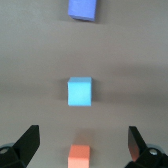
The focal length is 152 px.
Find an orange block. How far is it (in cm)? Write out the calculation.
Location: (79, 157)
Edges: (68, 156), (89, 156)
Size in pixels = 89 - 68 = 21 px
Actual size ~ 6.5 cm
Depth = focal length * actual size / size in pixels = 152 * 6.5 / 21 = 47.0 cm
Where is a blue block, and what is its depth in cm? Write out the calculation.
Location: (80, 91)
Edges: (67, 91), (91, 91)
Size in pixels = 91 - 67 = 24 px
Actual size ~ 5.8 cm
Depth = focal length * actual size / size in pixels = 152 * 5.8 / 24 = 36.7 cm
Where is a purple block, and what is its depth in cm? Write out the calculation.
Location: (82, 3)
Edges: (68, 2), (96, 5)
Size in pixels = sqrt((96 - 68)**2 + (5 - 2)**2) = 28 px
Actual size ~ 6.3 cm
Depth = focal length * actual size / size in pixels = 152 * 6.3 / 28 = 34.2 cm
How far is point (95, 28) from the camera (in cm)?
41.0
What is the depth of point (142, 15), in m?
0.402
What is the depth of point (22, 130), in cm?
48.1
